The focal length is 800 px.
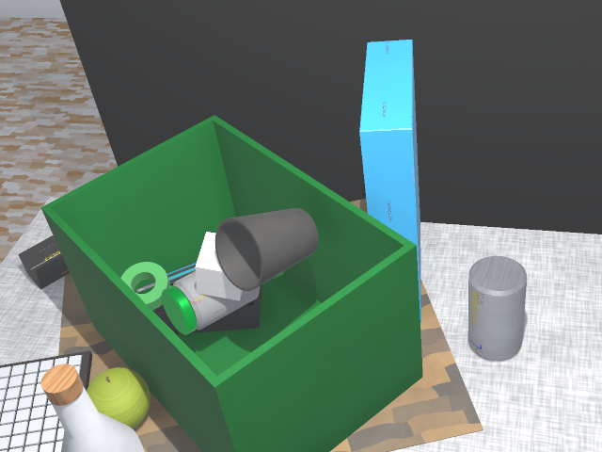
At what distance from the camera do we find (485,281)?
0.923m

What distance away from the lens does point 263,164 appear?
101.4cm

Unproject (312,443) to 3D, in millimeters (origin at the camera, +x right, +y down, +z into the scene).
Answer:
(13, 241, 887)

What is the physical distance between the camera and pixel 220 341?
1.064 metres

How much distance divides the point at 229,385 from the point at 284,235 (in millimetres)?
207

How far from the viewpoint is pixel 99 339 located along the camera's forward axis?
3.609 ft

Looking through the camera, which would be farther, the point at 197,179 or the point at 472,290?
the point at 197,179

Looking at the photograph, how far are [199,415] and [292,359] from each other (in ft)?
0.441

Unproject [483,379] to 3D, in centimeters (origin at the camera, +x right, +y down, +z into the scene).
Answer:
(22.1, 18.6, 96.8)

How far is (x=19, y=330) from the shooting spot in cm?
113.6

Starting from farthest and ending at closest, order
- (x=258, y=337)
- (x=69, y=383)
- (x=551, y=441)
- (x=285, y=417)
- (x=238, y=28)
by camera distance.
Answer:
1. (x=238, y=28)
2. (x=258, y=337)
3. (x=551, y=441)
4. (x=285, y=417)
5. (x=69, y=383)

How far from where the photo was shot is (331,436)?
906mm

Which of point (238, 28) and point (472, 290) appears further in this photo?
point (238, 28)

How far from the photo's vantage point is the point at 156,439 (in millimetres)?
964

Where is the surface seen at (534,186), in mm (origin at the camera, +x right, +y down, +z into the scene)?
(404, -68, 1385)

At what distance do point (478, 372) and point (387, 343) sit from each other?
156 millimetres

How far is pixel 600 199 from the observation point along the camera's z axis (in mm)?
1368

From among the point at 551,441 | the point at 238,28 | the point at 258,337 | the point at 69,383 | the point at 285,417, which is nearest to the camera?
the point at 69,383

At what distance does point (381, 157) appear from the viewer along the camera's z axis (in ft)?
2.875

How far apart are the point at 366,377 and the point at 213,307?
0.211m

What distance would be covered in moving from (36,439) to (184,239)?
33.2cm

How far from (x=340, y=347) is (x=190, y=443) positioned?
0.248 m

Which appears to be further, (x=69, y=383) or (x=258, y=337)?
(x=258, y=337)
